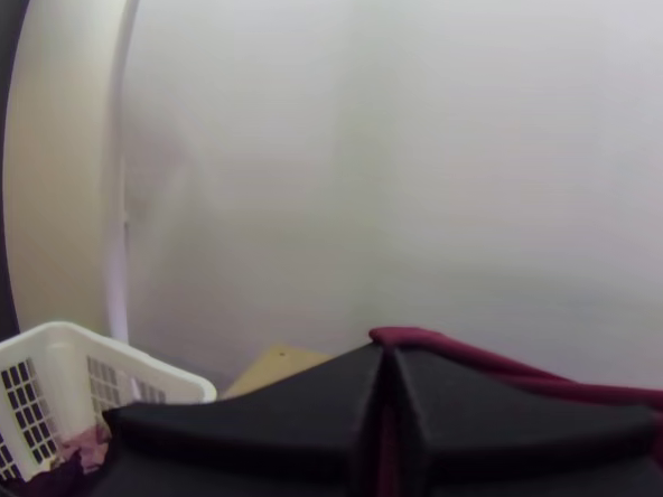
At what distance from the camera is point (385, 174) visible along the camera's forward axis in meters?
0.569

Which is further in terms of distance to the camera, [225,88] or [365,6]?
[225,88]

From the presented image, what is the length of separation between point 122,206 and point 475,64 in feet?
2.286

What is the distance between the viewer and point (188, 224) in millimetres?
674

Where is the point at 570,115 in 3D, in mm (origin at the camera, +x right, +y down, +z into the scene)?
(350, -202, 472)

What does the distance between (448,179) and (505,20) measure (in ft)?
0.886

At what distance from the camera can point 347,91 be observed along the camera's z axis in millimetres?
556

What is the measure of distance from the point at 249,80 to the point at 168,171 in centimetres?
22.4

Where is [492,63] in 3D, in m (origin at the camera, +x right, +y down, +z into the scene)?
(0.229, -0.278, 0.489)

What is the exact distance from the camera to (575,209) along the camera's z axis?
49.8 centimetres

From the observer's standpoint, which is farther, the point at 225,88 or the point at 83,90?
the point at 83,90

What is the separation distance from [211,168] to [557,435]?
2.194ft

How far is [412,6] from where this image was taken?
499 millimetres

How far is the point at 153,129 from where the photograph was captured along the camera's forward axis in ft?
2.149

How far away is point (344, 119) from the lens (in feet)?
1.860

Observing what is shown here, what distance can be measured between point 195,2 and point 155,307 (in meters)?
0.598

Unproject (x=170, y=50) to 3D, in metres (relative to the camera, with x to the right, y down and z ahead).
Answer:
(-0.314, -0.366, 0.616)

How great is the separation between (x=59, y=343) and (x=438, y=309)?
2.252 ft

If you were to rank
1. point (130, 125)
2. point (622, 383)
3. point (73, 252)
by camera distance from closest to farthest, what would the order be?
point (622, 383), point (130, 125), point (73, 252)

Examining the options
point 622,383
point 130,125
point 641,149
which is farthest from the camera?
point 130,125

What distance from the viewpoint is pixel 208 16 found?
584 millimetres

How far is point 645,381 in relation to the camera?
19.60 inches
